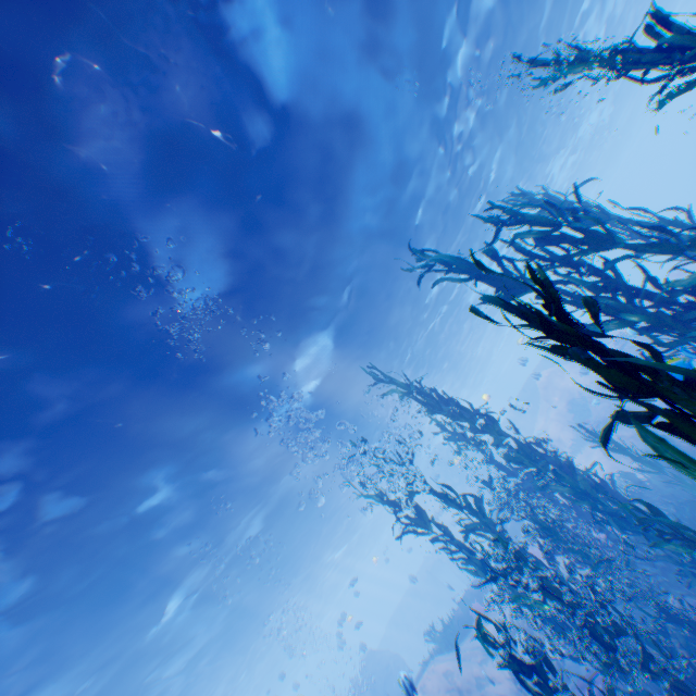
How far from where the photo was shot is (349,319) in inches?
570

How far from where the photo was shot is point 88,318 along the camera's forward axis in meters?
6.78

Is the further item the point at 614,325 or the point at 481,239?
the point at 481,239

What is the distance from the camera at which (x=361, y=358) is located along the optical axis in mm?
17203

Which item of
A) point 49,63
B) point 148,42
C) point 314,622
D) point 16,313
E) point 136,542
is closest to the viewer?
point 49,63

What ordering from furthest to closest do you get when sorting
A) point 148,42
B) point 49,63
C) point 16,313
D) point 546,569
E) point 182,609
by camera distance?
1. point 182,609
2. point 546,569
3. point 16,313
4. point 148,42
5. point 49,63

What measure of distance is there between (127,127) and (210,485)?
1102 cm

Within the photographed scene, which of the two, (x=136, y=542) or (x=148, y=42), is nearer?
(x=148, y=42)

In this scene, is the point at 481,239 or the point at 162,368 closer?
the point at 162,368

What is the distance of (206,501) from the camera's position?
12.8 m

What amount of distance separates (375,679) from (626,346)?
27470 millimetres

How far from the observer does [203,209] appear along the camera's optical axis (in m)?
7.50

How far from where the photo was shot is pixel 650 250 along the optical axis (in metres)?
4.95

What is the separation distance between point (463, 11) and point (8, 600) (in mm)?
20501

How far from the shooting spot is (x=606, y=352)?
229 cm

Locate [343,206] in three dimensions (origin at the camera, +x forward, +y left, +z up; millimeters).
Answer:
(10852, 153, 4425)

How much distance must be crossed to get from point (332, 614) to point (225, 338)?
59.4 metres

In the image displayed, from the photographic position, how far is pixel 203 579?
15594 mm

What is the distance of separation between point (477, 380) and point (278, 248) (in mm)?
48206

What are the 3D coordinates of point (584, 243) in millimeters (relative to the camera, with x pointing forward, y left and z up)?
(5301, -3603, 1599)

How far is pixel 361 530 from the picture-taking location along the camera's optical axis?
38469 millimetres

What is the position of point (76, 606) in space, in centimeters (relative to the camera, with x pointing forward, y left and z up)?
(1028, 802, -763)

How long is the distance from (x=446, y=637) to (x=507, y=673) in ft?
12.7
